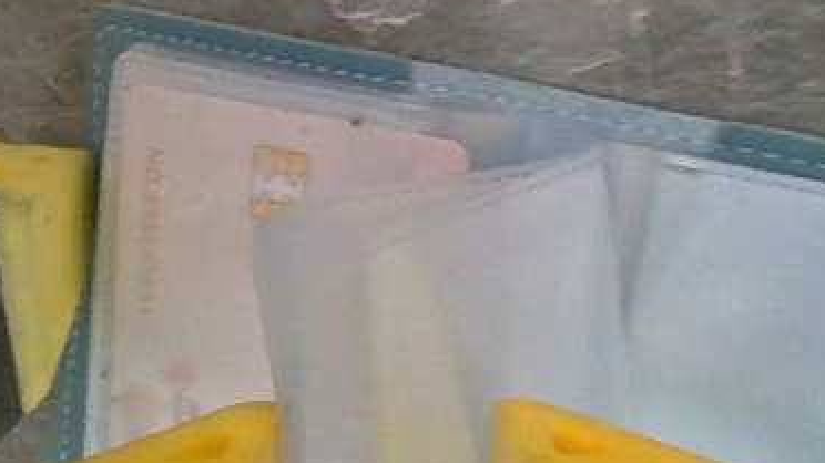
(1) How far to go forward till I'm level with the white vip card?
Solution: Roughly 1.9 inches
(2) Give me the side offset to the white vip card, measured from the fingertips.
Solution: Left by 1.1 inches
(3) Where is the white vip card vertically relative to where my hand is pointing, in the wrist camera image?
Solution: Up by 0.3 inches
